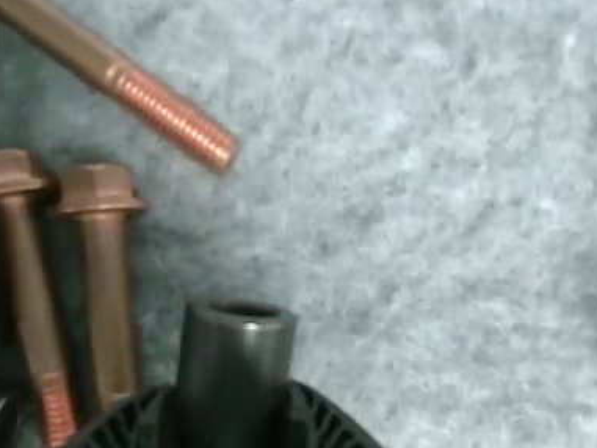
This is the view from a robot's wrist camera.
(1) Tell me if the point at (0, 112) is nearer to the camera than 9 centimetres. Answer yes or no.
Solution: No
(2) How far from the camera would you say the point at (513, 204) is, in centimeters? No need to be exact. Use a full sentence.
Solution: In this image, the depth of the point at (513, 204) is roughly 15 centimetres.
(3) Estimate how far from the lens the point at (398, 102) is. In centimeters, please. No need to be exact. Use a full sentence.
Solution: The point at (398, 102) appears at a camera distance of 15 centimetres.
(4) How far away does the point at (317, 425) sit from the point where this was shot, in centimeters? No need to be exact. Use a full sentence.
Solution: In this image, the depth of the point at (317, 425) is roughly 11 centimetres.
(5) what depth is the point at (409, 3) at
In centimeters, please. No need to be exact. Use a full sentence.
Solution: Seen from the camera, the point at (409, 3) lies at a depth of 15 centimetres.
